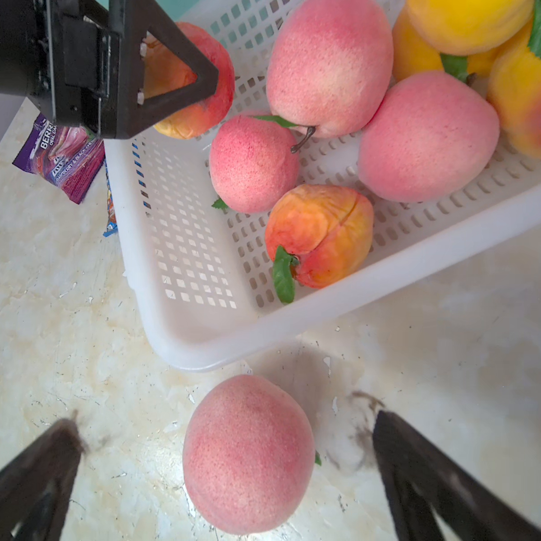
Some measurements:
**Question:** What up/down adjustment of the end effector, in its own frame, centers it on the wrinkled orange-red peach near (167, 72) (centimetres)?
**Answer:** up by 10.3 cm

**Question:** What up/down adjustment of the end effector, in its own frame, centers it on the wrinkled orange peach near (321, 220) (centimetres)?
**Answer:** up by 2.4 cm

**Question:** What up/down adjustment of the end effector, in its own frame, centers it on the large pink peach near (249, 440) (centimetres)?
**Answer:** down by 6.7 cm

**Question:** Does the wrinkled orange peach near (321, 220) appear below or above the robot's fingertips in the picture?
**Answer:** above

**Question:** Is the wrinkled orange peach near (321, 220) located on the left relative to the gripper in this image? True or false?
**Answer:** false

